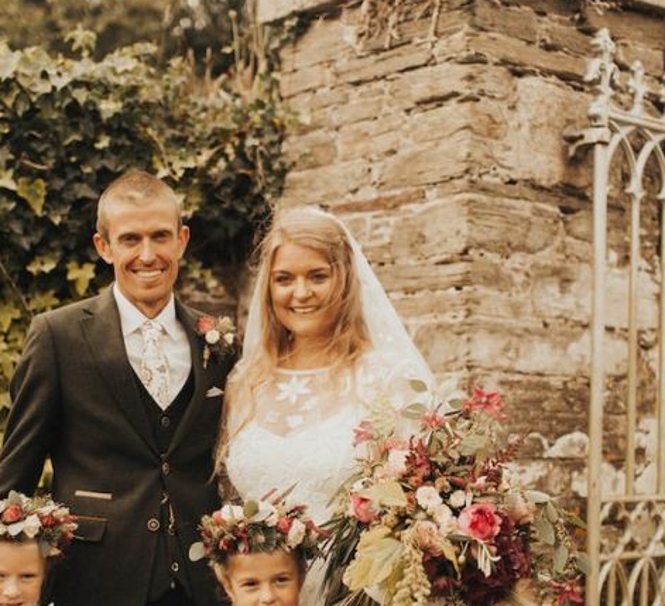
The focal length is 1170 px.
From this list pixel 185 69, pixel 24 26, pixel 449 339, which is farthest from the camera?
pixel 24 26

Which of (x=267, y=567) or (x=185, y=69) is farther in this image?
(x=185, y=69)

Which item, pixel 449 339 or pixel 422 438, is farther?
pixel 449 339

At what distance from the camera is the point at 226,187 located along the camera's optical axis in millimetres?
5168

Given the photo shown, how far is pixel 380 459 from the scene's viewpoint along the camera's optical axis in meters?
3.10

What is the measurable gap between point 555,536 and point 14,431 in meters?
1.51

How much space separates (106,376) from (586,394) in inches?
83.9

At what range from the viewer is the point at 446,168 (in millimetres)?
4396

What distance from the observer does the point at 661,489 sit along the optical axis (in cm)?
464

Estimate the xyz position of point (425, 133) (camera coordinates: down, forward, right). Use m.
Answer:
(-0.64, 4.50, 0.35)

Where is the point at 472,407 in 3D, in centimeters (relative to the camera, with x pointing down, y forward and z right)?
(28, 312, 37)

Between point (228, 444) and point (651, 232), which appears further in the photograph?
point (651, 232)

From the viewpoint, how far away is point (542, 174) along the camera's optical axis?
4529 millimetres

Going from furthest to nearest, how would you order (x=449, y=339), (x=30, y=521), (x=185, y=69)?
(x=185, y=69), (x=449, y=339), (x=30, y=521)

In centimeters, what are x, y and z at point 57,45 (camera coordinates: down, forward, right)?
(-317, 1443, -340)

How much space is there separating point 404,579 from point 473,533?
211 millimetres

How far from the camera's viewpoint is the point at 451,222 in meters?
4.36

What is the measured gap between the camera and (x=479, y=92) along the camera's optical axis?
14.4 ft

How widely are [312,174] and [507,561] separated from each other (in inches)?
96.4

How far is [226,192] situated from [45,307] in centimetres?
94

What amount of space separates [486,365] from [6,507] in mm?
1970

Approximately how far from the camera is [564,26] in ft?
15.4

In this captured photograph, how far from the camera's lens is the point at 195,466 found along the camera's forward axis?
11.1 ft
